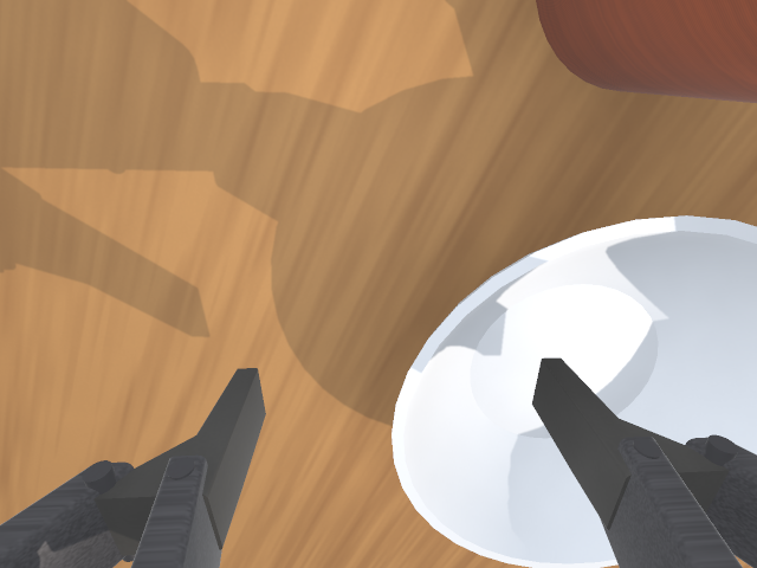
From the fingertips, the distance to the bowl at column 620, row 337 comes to 0.07 m.
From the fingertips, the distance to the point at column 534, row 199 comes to 0.06 m.
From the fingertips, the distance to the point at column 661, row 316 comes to 0.08 m.
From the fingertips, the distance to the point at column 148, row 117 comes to 0.10 m.
